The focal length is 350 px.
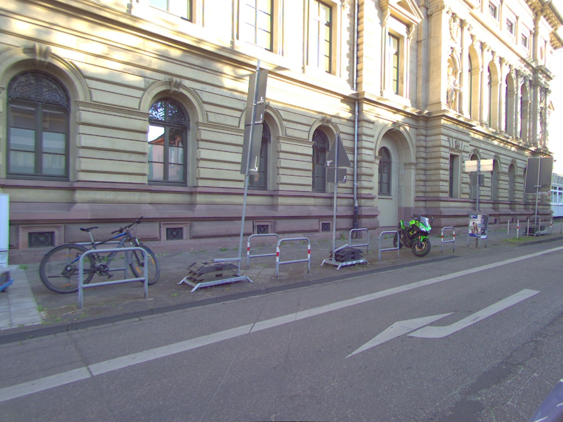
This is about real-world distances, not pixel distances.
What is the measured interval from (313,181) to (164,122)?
6084 mm

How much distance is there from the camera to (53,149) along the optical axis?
851cm

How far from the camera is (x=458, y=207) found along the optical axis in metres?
17.4

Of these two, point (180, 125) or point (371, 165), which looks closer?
point (180, 125)

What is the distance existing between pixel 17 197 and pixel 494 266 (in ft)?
37.4

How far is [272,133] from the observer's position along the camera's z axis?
12.2 metres

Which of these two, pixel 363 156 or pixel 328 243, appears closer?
pixel 328 243

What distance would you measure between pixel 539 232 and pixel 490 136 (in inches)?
238

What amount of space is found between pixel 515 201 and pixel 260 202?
21021mm

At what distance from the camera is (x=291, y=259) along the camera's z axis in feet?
28.5

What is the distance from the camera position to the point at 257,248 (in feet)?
34.0

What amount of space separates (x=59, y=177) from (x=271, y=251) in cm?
553

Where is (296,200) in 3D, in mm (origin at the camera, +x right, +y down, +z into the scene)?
(547, -343, 12477)

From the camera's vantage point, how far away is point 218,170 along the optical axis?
10.5 meters

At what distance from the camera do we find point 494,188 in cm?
2233

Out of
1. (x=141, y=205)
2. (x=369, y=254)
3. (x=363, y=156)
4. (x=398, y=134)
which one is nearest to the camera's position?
(x=141, y=205)

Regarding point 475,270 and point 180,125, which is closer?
point 475,270

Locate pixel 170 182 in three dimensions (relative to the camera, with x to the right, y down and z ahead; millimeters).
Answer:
(-3204, -792, 10207)

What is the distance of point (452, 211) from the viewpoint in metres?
16.8

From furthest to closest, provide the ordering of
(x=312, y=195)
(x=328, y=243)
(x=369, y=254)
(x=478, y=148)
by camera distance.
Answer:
(x=478, y=148) → (x=312, y=195) → (x=328, y=243) → (x=369, y=254)

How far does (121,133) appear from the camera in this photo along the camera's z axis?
8861 millimetres

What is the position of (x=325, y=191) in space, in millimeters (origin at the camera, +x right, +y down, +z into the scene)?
(1768, -747, 13850)

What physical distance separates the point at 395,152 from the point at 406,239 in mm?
7123
